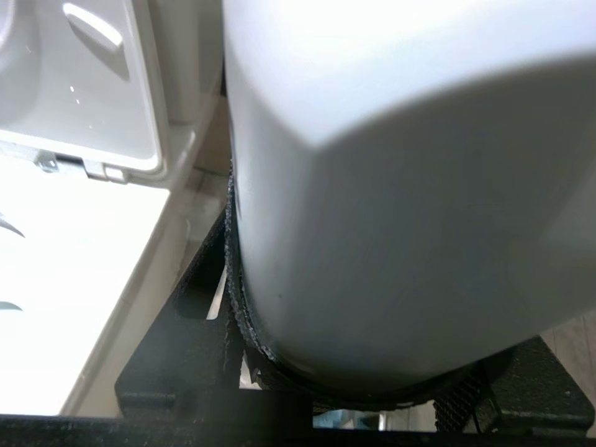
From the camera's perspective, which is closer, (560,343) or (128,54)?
(128,54)

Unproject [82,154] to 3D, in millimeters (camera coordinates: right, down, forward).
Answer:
(-231, -74, 422)

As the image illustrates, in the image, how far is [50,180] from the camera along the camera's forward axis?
0.44 m

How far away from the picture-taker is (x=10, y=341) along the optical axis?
0.49m

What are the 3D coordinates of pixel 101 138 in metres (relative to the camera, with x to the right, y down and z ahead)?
(-0.201, -0.086, 0.404)

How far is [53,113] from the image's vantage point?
384 mm

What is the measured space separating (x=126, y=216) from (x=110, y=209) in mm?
19

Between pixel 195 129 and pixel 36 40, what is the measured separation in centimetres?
18.3

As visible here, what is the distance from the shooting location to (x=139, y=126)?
388mm

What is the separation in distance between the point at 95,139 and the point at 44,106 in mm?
52

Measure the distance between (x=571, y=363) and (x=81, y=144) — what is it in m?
0.97

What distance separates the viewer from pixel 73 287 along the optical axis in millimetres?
405

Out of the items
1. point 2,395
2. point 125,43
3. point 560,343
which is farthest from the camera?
point 560,343

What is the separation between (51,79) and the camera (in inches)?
13.97

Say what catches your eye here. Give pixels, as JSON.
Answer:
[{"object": "white bottle", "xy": [424, 187]}]

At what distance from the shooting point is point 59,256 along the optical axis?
41.5 cm

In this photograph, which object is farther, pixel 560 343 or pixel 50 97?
pixel 560 343

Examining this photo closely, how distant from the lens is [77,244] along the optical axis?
16.64 inches
